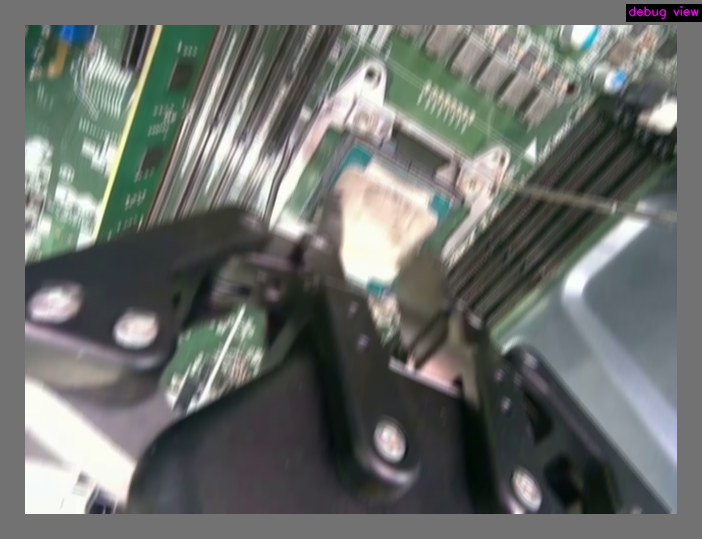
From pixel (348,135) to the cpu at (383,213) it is 32 mm.
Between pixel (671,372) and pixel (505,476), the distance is 102 mm.
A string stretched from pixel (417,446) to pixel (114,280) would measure 57 mm.
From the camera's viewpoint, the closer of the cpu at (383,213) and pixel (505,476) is pixel (505,476).
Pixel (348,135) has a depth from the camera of 143 mm.
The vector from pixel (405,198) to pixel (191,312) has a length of 90 mm.
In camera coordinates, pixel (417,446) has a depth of 64 mm.
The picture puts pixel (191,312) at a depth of 93 mm.
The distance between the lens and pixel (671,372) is 130 mm.
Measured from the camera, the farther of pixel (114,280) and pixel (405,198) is pixel (405,198).
